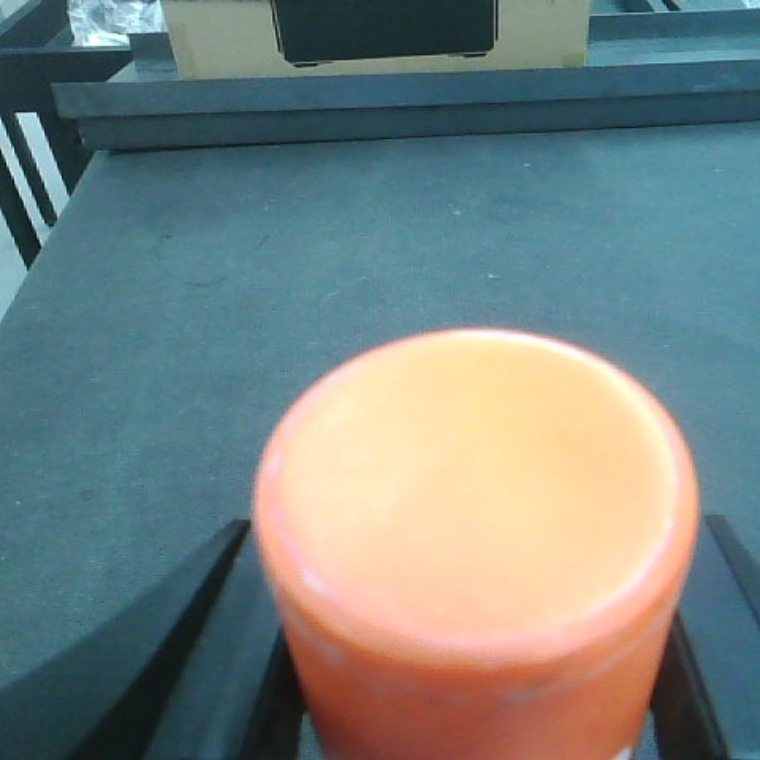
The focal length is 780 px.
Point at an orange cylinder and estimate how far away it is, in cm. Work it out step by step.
Pixel: (477, 494)
Edges: (258, 544), (692, 544)
Span in the image = 692 - 258 = 434 px
True span ≈ 4.6 cm
Depth = focal length * true span / span in the image = 780 * 4.6 / 434 = 8.3 cm
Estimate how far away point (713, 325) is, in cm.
64.7
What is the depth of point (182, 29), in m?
0.821
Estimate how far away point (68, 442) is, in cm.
55.8
